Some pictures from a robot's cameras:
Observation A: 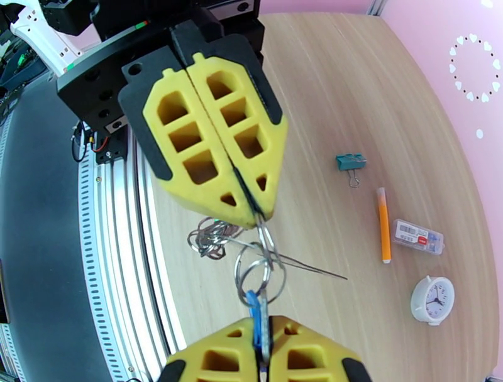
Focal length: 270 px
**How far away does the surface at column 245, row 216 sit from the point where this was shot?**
Approx. 9.4 cm.

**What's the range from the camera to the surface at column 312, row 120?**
Approx. 48.0 cm.

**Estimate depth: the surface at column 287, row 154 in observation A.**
Approx. 45.7 cm.

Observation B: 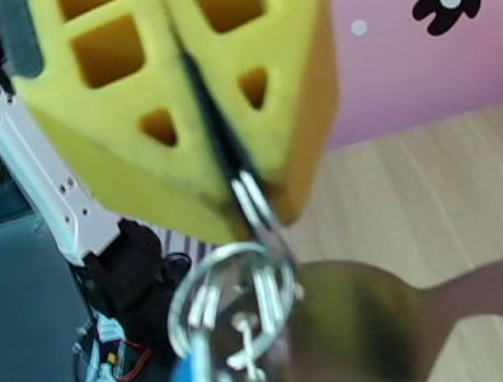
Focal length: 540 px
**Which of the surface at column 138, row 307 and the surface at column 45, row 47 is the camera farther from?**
The surface at column 138, row 307.

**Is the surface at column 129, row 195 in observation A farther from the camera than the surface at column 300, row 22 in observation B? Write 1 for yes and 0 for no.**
1

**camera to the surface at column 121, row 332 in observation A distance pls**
Approx. 35.8 cm.

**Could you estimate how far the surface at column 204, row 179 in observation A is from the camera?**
Approx. 9.3 cm.

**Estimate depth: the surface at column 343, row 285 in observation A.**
Approx. 40.2 cm.

